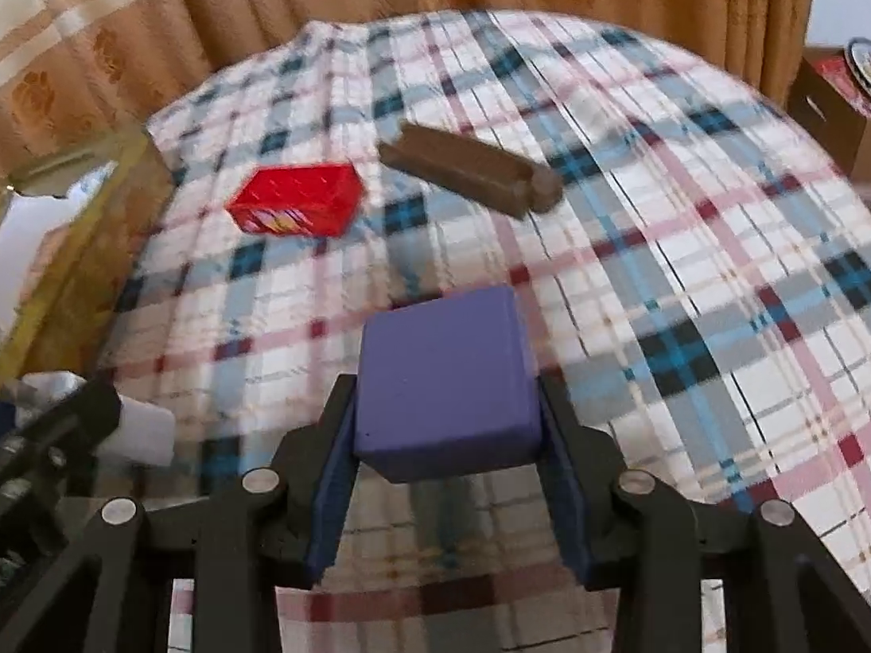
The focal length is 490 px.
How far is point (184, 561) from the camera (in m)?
0.06
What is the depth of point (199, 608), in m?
0.05
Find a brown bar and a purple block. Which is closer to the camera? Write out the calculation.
Brown bar: at (515, 185), depth ≈ 19.9 cm
Purple block: at (449, 401), depth ≈ 9.6 cm
Depths: 9.6 < 19.9
Answer: purple block
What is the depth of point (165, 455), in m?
0.15
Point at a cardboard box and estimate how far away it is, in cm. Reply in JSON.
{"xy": [820, 103], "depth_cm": 64.9}
